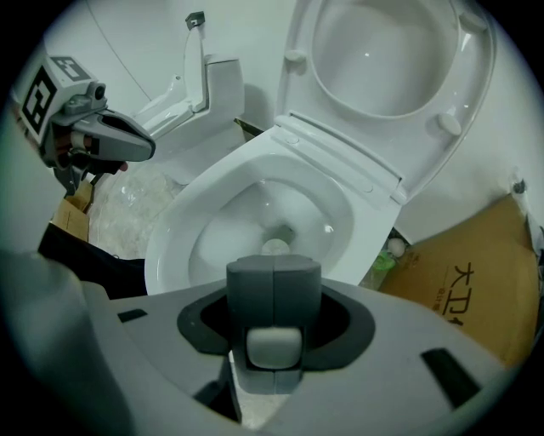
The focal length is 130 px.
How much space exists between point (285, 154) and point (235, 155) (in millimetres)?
115

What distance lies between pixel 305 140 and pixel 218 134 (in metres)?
0.661

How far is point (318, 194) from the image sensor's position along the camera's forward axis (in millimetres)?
305

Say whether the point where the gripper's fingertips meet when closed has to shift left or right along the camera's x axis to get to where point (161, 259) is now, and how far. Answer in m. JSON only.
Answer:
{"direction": "left", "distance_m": 0.191}

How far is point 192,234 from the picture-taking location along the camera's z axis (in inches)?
9.60

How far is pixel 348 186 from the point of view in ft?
0.748

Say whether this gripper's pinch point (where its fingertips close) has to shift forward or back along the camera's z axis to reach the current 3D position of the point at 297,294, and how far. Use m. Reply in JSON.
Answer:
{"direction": "back", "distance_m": 0.049}

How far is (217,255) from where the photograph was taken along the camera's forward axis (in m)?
0.326

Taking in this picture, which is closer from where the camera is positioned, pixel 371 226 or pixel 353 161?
pixel 371 226

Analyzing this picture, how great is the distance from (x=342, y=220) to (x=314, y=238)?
0.406ft

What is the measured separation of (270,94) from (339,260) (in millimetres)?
897

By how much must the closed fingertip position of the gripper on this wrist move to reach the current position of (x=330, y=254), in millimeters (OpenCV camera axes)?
(114, 25, 124)

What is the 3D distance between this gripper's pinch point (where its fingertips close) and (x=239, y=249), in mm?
284

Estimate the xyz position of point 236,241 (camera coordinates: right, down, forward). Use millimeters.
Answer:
(-111, 81, 362)

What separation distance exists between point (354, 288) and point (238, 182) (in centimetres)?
28.6

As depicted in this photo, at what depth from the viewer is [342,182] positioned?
0.233m

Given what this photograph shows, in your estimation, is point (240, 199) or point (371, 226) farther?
point (240, 199)

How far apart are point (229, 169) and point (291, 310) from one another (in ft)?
0.892

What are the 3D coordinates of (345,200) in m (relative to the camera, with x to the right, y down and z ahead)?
(0.138, -0.026, 0.230)

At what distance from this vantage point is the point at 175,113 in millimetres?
511

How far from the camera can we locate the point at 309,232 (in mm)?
375

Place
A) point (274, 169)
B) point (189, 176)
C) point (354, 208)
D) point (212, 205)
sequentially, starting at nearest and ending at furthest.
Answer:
1. point (354, 208)
2. point (212, 205)
3. point (274, 169)
4. point (189, 176)

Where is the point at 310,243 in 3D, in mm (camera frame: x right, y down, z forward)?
(105, 88, 362)

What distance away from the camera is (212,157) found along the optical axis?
2.476ft

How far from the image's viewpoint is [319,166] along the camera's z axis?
254 millimetres

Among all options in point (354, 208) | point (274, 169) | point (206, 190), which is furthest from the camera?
point (274, 169)

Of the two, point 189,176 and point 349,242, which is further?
point 189,176
